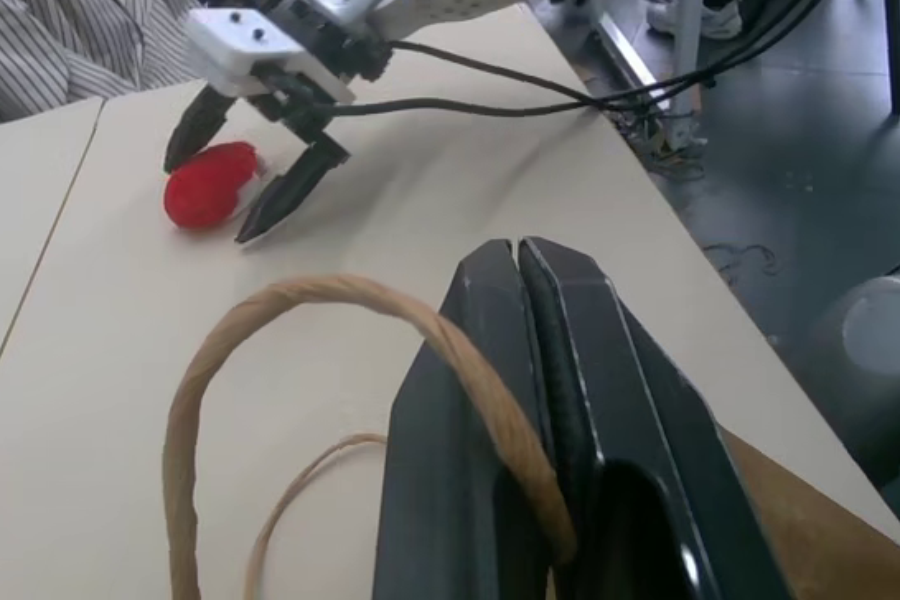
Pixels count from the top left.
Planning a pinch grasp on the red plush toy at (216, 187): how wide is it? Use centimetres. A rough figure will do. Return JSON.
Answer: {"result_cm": 4}
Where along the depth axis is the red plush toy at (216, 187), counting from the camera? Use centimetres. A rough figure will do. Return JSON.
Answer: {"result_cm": 42}
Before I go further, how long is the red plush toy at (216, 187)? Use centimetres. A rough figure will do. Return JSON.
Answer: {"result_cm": 7}
